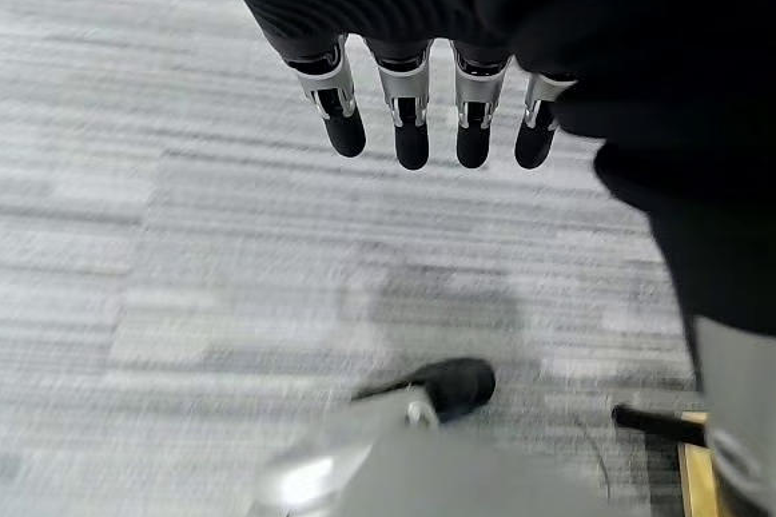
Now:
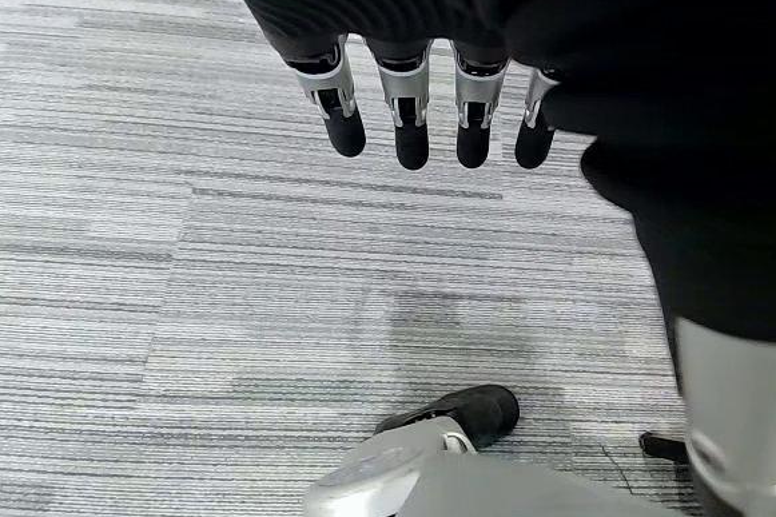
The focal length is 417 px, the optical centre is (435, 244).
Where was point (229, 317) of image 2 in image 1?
[201, 285]
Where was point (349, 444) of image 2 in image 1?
[324, 413]
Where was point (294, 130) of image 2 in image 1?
[271, 91]
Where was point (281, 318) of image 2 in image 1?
[257, 287]
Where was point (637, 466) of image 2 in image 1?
[609, 436]
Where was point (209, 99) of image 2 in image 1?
[182, 55]
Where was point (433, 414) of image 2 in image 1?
[409, 383]
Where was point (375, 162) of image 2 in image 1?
hidden
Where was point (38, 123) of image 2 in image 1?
[1, 76]
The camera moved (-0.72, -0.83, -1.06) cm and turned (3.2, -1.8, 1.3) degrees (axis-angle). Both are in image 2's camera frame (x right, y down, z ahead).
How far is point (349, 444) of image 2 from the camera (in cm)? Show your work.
Match in image 1: (324, 413)
Lens distortion: small
Corrected for the turn = (324, 413) rotated by (-3.2, 1.8, -1.3) degrees = (340, 442)
Disparity in x = 340 - 349 = -9 px, too small to triangulate
Depth: about 52.7 cm
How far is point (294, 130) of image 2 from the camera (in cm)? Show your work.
Match in image 1: (271, 91)
Lens distortion: small
Corrected for the turn = (271, 91) rotated by (-3.2, 1.8, -1.3) degrees = (286, 122)
Disparity in x = 286 - 294 = -8 px, too small to triangulate
Depth: about 66.3 cm
